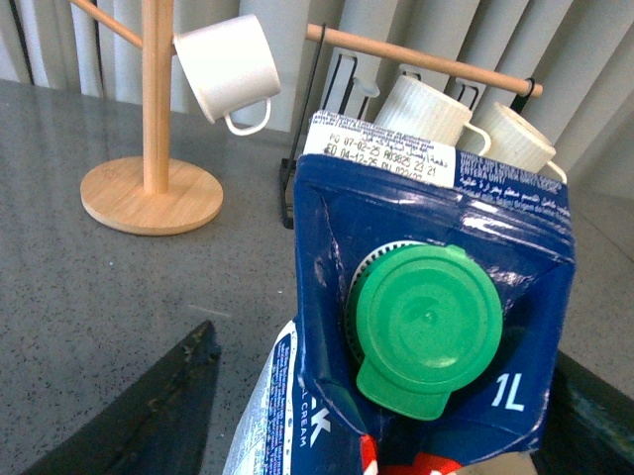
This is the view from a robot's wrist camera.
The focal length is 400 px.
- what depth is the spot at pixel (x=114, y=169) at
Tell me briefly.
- Roughly 15.5 inches from the viewpoint.
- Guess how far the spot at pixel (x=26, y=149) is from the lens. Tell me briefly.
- Close to 16.0 inches.
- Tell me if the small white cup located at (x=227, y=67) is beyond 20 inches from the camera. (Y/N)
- N
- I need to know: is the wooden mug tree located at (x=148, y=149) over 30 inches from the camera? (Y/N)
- N
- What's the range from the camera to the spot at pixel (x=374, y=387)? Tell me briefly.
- Roughly 2.9 inches.
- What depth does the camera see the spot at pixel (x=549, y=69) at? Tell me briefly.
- Its depth is about 23.6 inches.
